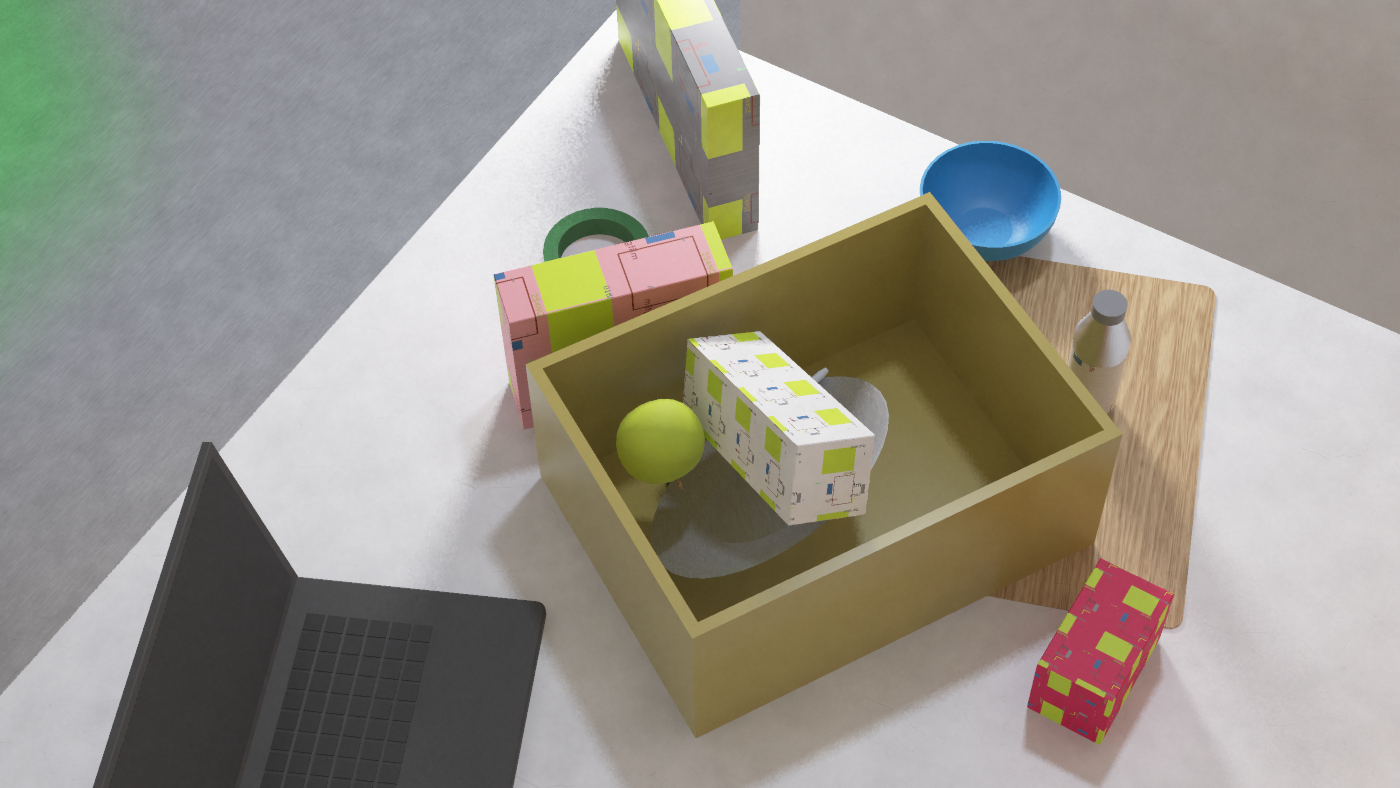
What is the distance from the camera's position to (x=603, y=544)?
1.80 metres

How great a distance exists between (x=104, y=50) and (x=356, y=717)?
2109 millimetres

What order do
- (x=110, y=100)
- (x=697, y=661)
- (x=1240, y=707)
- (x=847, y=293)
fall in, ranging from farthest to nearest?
(x=110, y=100) → (x=847, y=293) → (x=1240, y=707) → (x=697, y=661)

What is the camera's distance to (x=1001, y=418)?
6.340ft

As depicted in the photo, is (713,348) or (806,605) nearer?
(806,605)

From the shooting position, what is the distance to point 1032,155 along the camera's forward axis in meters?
2.08

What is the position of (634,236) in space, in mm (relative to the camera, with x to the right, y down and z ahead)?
(-64, -153, 2070)

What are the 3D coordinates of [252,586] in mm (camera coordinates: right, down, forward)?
(-373, 161, 1774)

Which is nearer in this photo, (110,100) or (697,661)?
(697,661)

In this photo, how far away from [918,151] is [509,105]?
1.45 m

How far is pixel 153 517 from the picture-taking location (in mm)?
3030

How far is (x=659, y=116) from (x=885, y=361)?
36.8cm

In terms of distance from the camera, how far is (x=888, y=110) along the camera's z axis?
2.60m

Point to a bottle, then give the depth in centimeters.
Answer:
(1102, 348), 186.7 centimeters

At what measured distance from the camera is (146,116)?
11.439 ft

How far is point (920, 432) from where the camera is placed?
1.95 meters

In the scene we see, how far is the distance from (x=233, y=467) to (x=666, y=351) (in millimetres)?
419

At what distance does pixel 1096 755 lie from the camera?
1.77m
